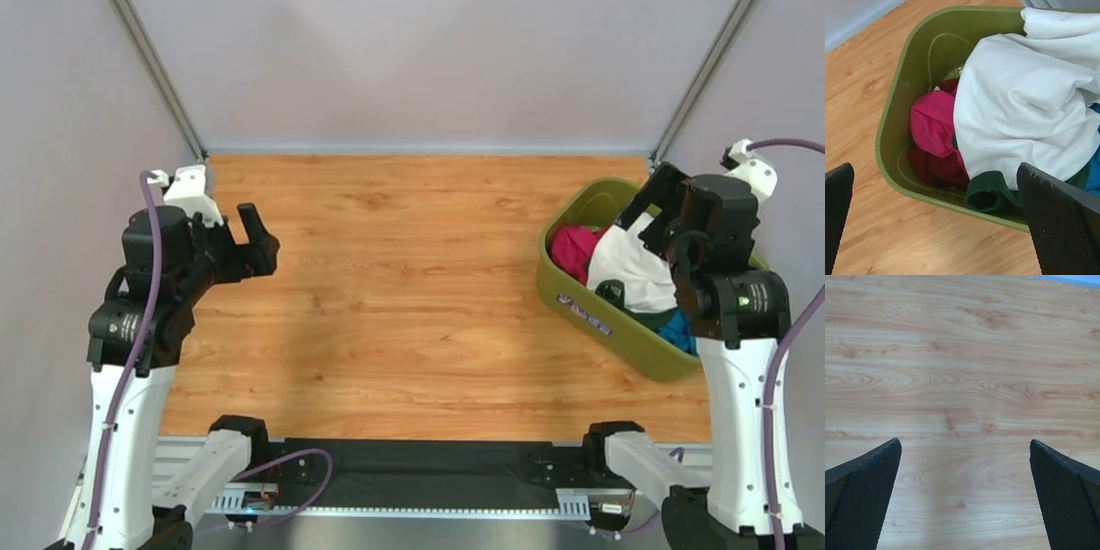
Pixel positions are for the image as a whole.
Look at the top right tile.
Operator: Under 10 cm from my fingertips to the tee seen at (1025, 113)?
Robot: Nope.
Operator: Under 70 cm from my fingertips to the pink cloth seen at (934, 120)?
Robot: Yep.
